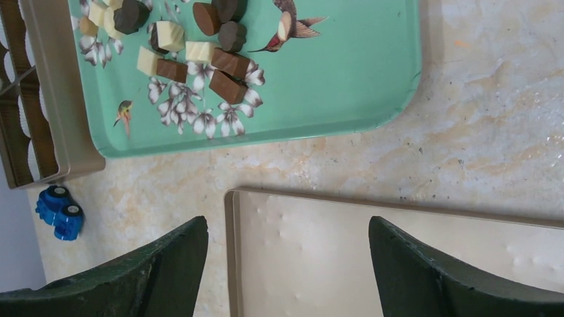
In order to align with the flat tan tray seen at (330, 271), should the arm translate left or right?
Right.

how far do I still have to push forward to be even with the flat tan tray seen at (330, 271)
1.8 inches.

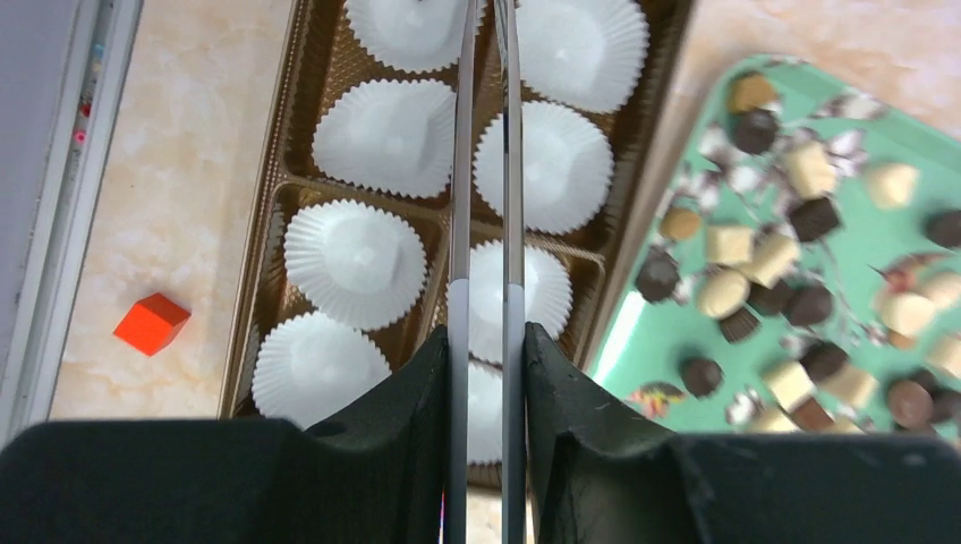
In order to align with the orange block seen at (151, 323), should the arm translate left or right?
Left.

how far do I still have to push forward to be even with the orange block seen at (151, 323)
3.2 inches.

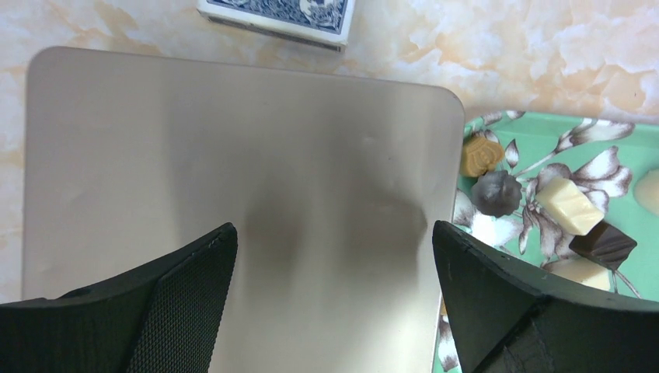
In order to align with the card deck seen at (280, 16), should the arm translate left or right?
Left.

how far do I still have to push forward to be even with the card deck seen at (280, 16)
4.7 inches.

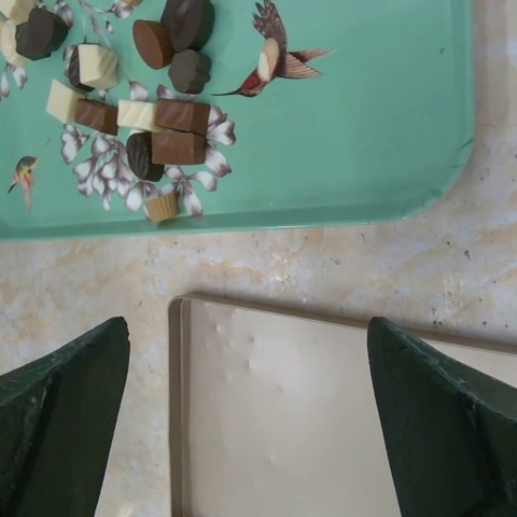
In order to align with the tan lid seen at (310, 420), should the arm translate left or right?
Right.

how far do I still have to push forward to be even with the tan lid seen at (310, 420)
1.4 inches.

